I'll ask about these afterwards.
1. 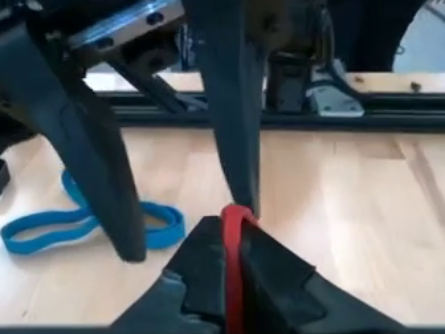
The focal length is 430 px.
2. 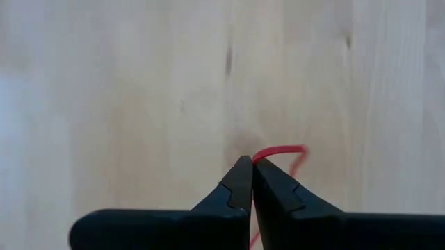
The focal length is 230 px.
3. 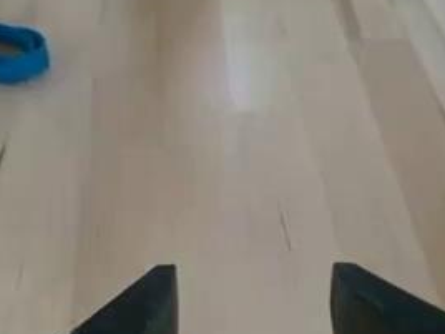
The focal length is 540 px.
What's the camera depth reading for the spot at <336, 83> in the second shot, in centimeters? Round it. It's roughly 17 cm from the lens.
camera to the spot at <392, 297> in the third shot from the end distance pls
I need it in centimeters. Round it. I'd estimate 33 cm.
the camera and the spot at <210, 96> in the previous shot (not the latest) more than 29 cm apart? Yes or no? No.
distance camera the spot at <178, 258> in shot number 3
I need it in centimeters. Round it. Estimated at 28 cm.
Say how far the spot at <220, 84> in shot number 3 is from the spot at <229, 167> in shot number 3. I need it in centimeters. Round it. Straight line: 8 cm.
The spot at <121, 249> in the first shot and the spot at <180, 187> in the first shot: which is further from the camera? The spot at <180, 187> in the first shot is further.
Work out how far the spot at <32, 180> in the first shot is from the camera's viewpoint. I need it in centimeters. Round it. Approximately 46 cm.
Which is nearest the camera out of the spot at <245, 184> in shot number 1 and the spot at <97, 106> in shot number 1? The spot at <245, 184> in shot number 1.
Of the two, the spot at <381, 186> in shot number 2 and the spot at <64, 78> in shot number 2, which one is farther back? The spot at <64, 78> in shot number 2 is more distant.
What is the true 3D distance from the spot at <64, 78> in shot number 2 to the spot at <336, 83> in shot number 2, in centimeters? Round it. Best guess: 23 cm.
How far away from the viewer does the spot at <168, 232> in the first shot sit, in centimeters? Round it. I'd say 37 cm.
